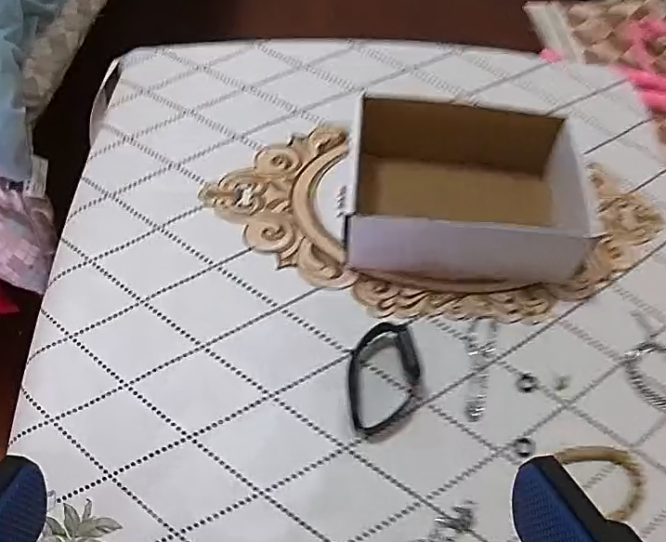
**Question:** From the camera, how far is the table at x=179, y=407? Answer "N/A" if you can't see it.
**Answer:** Around 38.1 centimetres.

